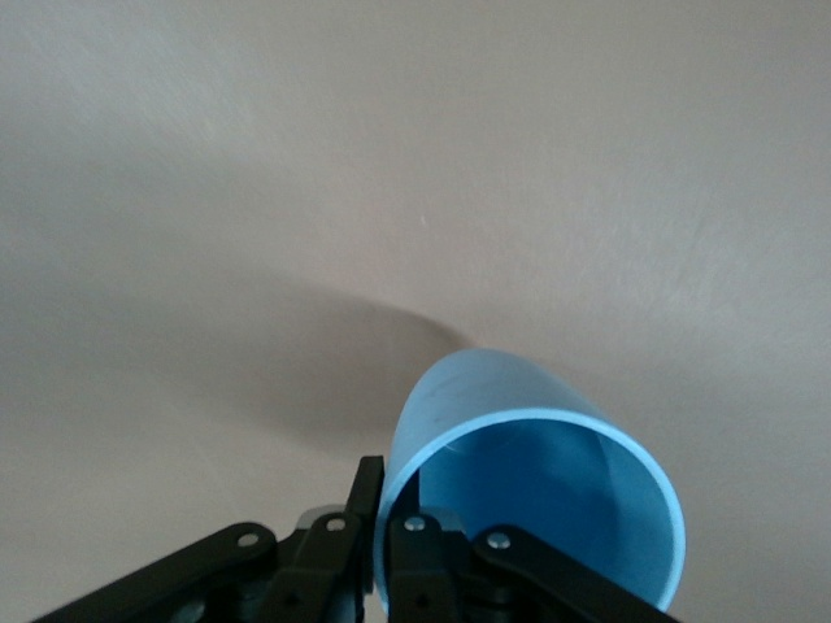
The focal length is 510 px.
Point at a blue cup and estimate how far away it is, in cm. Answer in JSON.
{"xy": [507, 447], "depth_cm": 22.0}
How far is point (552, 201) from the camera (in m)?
0.233
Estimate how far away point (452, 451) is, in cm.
22.9
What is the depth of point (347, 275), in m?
0.237
